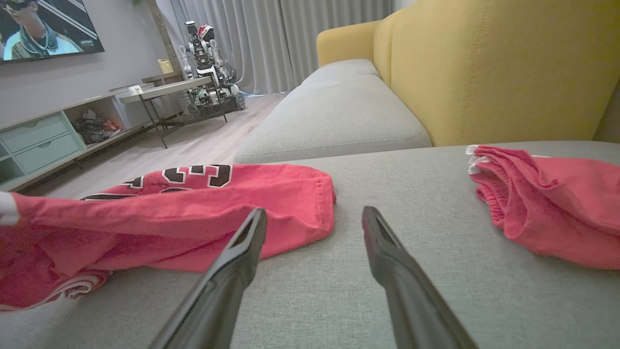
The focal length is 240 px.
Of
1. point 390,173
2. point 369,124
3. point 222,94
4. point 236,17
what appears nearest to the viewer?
point 390,173

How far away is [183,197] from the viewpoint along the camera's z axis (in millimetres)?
240

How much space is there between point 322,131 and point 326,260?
1.545 feet

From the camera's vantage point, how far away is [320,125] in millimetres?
690

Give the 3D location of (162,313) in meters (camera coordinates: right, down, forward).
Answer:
(-0.137, 0.129, 0.220)

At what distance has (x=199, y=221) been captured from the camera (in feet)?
0.72

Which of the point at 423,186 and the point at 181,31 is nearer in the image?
the point at 423,186

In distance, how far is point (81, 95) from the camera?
2.16m

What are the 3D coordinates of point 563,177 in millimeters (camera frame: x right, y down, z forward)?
(240, 2, 221)

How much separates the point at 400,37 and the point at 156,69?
3.10 metres

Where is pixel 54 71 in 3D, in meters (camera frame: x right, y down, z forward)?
(-2.198, -0.885, 1.952)

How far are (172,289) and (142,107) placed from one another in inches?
110.10

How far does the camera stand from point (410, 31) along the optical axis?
2.856 feet

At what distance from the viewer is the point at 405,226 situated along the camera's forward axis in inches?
10.04

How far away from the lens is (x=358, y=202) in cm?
30.3

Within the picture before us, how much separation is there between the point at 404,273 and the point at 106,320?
0.961 feet

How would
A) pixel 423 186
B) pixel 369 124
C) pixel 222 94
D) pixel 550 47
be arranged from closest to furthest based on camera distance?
pixel 423 186
pixel 550 47
pixel 369 124
pixel 222 94

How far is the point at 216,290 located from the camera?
0.231 ft

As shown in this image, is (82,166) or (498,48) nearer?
(498,48)

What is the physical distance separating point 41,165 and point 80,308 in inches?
86.61

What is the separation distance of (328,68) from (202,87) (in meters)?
1.60

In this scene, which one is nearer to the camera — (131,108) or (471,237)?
(471,237)

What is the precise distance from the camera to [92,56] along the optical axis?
226.1 cm
